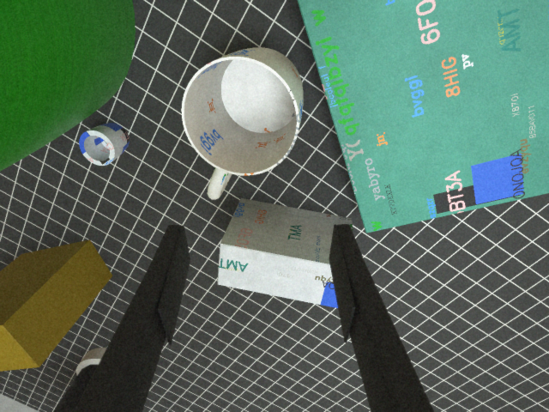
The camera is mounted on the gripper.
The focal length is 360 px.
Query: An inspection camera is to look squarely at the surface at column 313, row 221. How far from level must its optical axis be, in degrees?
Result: 0
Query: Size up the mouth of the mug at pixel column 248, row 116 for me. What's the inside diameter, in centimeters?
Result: 7
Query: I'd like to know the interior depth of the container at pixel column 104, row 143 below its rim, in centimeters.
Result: 2
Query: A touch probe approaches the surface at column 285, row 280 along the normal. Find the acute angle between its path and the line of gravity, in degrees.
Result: 0
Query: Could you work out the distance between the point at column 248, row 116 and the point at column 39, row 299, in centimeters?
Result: 24
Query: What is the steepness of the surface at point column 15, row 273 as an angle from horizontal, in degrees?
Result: 90
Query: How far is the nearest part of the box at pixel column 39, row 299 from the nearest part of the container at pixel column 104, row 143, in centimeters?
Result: 11
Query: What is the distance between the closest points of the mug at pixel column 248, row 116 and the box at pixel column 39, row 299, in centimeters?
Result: 18
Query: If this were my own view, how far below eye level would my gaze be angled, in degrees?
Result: 60
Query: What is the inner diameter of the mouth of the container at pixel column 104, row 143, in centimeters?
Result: 2
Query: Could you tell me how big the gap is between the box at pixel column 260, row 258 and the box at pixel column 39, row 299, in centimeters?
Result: 16
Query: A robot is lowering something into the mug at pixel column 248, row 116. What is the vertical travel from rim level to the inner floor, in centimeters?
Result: 8
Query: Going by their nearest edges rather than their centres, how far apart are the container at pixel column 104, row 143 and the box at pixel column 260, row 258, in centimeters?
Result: 11
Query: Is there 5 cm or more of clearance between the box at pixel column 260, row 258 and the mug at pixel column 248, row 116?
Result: no
